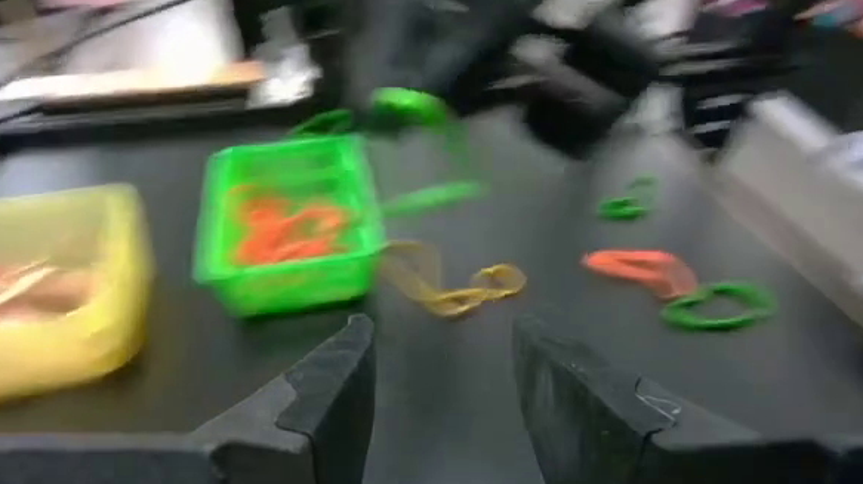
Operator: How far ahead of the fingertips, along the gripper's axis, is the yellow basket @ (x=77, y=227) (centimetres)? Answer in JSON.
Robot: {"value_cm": 24.0}
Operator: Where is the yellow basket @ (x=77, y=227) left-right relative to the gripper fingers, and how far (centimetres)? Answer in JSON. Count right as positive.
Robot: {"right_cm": -25.2}
